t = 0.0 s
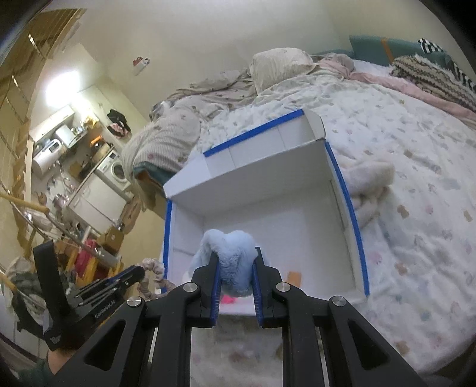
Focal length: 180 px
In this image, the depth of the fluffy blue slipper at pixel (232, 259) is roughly one hundred seven millimetres.
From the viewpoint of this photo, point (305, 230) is three hundred thirty-one millimetres away.
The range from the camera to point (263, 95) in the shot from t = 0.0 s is nine hundred fifteen millimetres.
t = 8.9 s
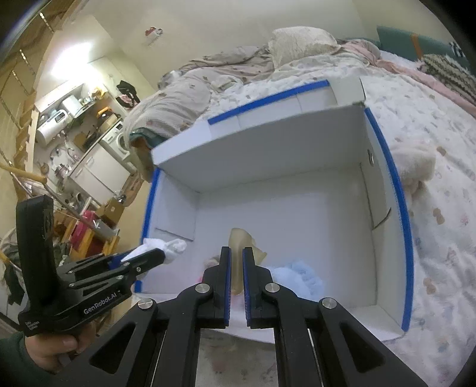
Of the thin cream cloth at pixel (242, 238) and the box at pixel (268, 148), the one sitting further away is the box.
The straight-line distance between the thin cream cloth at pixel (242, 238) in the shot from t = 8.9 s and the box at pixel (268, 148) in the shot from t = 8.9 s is one hundred fifty-four millimetres.
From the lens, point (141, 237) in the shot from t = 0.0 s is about one thousand seven hundred eighty-three millimetres away.
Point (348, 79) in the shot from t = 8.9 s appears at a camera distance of one hundred seventy-eight millimetres.
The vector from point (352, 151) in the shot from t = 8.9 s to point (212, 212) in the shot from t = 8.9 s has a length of two hundred seventy-five millimetres.
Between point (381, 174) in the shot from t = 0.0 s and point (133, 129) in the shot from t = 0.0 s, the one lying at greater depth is point (133, 129) in the shot from t = 0.0 s.
